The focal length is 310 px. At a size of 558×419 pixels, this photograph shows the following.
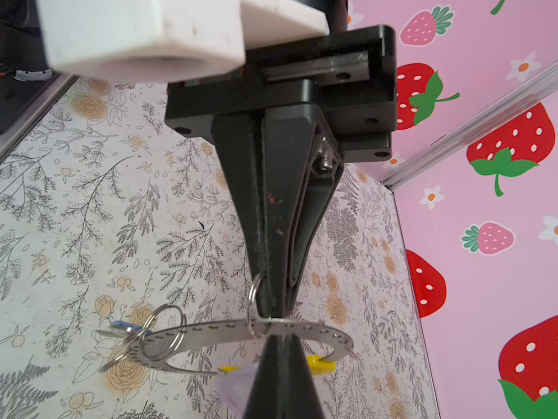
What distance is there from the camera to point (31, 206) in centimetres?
31.0

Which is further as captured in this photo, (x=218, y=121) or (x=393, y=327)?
(x=393, y=327)

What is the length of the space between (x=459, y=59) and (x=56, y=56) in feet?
2.490

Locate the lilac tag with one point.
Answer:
[236,386]

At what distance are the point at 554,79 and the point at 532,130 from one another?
0.104 metres

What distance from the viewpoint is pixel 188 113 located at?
13.1cm

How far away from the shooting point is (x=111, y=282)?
0.327m

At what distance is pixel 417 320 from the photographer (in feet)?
2.156

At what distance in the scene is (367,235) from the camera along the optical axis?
0.671 m

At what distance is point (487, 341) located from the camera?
575 millimetres

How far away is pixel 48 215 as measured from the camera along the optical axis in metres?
0.316

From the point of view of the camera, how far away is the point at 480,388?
0.558m

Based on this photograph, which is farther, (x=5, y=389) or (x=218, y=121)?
(x=5, y=389)

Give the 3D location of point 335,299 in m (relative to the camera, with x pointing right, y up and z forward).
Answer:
(0.094, -0.137, 0.522)

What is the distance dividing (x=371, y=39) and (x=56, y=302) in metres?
0.331

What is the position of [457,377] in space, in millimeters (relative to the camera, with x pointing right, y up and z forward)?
(332, -289, 592)

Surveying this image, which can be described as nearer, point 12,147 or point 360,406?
point 12,147

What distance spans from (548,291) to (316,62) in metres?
0.633
